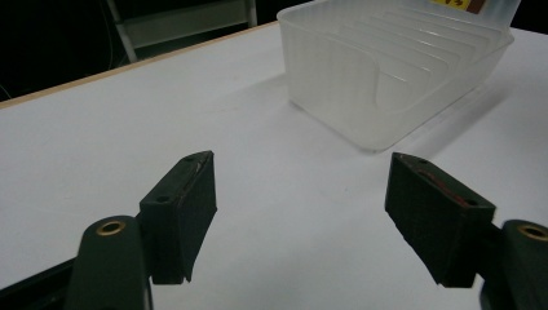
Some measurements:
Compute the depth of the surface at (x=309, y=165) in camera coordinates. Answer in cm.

24.7 cm

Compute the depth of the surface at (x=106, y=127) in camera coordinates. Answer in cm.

30.0 cm

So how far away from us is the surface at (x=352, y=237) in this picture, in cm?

19.6 cm

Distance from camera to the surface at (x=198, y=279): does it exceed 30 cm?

nope

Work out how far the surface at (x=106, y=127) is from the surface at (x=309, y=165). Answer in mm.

222 mm

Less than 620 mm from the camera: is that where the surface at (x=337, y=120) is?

yep

